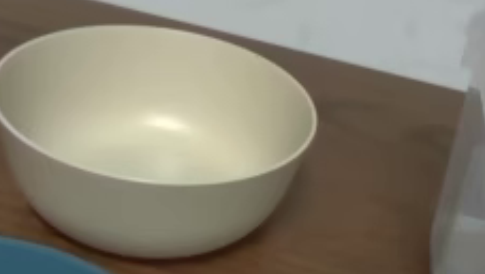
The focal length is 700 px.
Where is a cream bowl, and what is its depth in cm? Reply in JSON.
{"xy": [159, 125], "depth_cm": 43.9}
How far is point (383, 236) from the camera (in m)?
0.41
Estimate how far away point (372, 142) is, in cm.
50.3
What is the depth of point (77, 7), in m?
0.59
